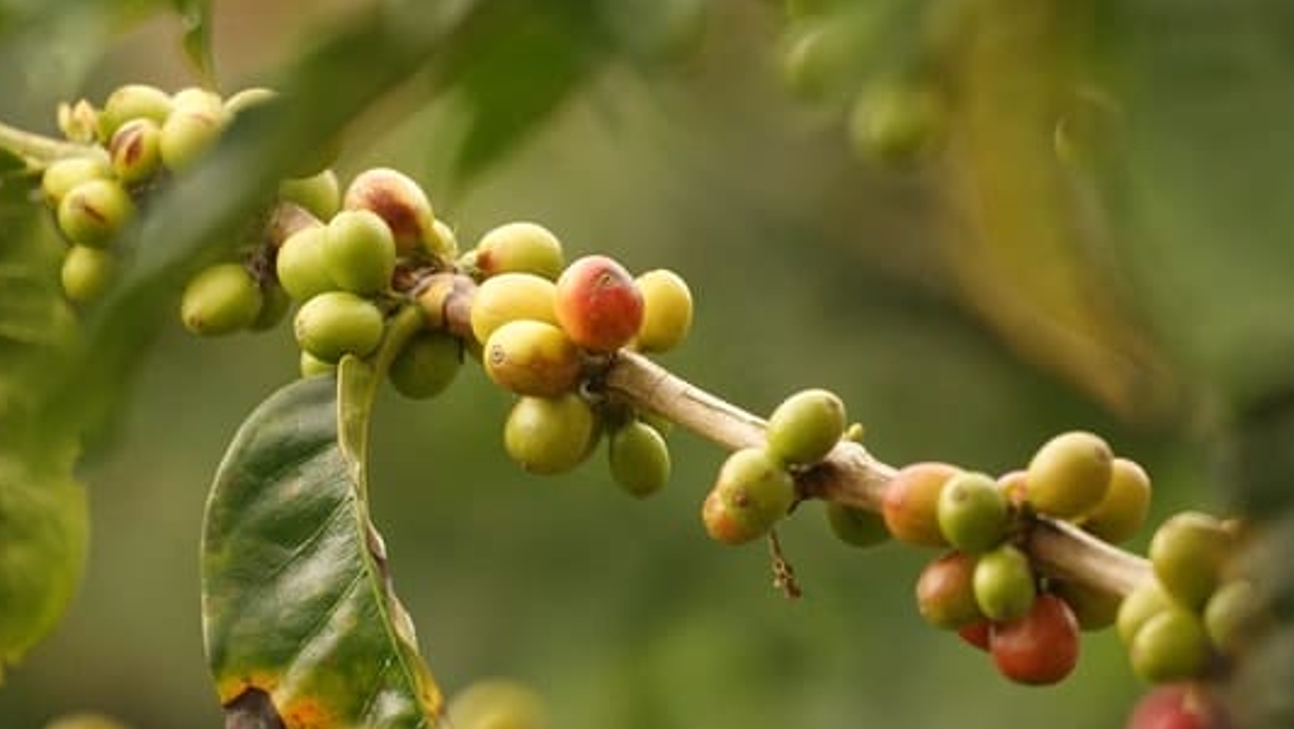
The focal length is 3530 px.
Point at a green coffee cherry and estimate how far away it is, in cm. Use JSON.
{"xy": [532, 358], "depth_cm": 48.1}
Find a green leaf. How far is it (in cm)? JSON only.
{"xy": [304, 586], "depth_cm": 51.1}
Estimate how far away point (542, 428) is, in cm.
48.9
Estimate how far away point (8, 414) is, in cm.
57.0
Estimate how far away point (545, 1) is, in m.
0.364
